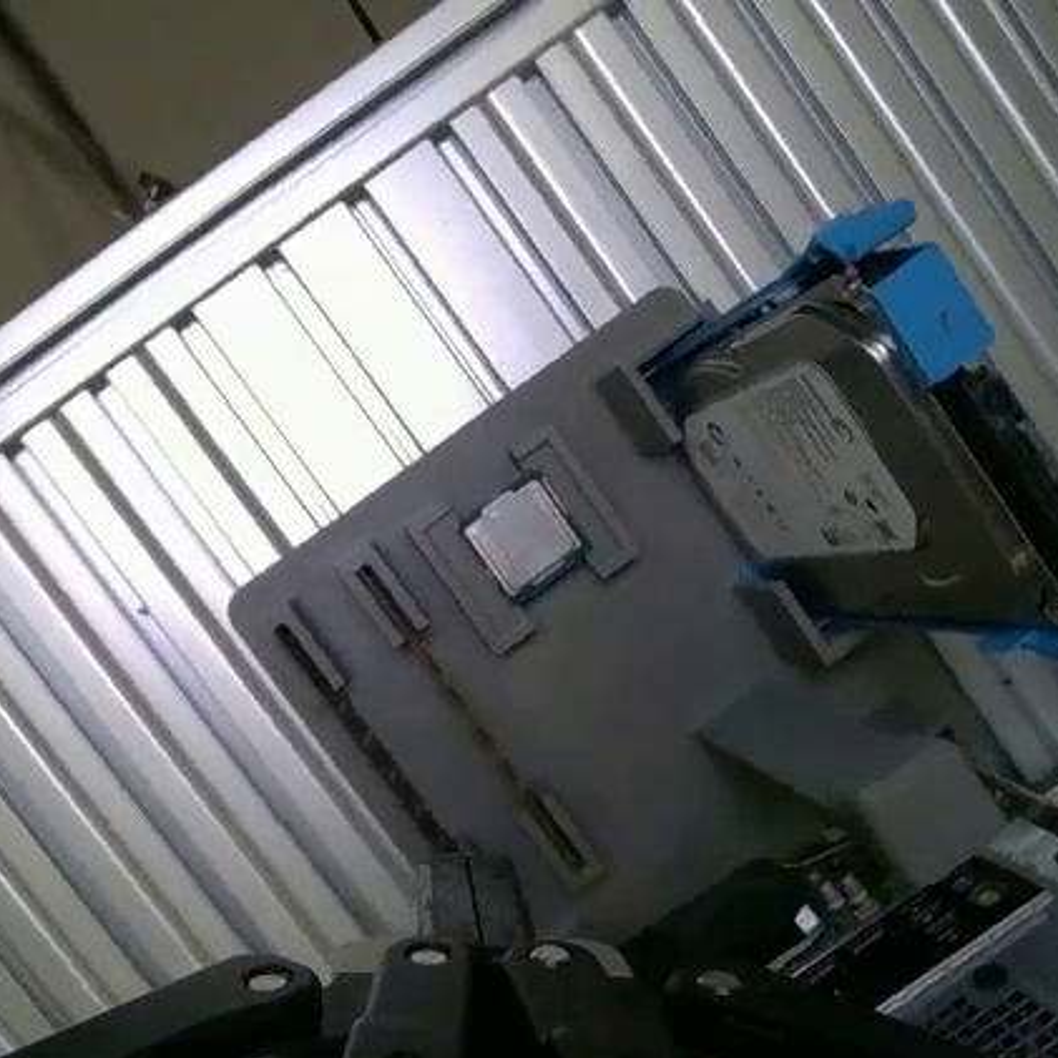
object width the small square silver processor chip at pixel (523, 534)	3 centimeters
